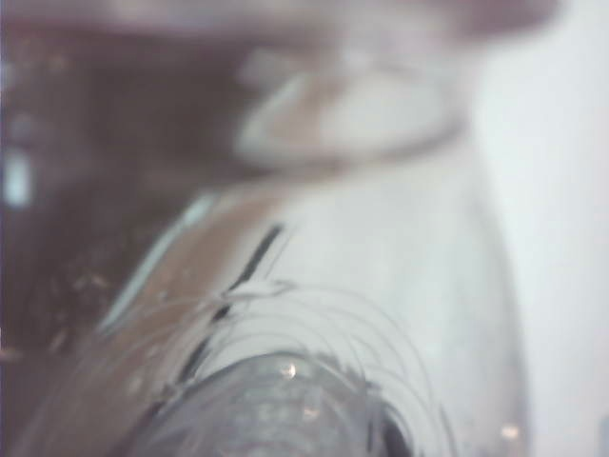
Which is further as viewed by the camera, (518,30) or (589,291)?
(518,30)

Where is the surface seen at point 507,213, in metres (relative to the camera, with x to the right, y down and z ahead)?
(0.101, -0.008, 0.224)

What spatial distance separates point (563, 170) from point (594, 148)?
1.8 cm

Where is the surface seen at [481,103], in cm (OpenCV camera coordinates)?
(11.2, -8.4, 28.8)

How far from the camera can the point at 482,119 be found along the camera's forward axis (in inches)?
10.92

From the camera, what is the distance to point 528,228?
21.2cm

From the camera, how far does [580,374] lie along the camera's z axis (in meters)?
0.163

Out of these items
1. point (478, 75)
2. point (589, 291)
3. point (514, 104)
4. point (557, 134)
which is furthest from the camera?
point (478, 75)

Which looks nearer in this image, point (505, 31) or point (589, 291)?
point (589, 291)

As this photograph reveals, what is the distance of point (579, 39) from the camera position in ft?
0.895

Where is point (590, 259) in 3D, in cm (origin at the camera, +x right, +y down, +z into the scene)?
(11.9, 1.3, 18.7)

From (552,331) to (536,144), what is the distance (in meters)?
0.113

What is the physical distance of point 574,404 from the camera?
15.8 cm

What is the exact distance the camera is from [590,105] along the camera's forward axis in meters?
0.236

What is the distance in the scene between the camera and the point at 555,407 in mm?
161

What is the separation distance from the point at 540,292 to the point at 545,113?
0.118m

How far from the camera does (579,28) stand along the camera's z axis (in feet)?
0.915

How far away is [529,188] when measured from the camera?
22.6cm

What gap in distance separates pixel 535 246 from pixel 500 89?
131 millimetres

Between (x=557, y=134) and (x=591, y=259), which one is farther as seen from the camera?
(x=557, y=134)

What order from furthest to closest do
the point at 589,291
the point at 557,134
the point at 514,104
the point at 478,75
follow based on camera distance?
the point at 478,75 → the point at 514,104 → the point at 557,134 → the point at 589,291
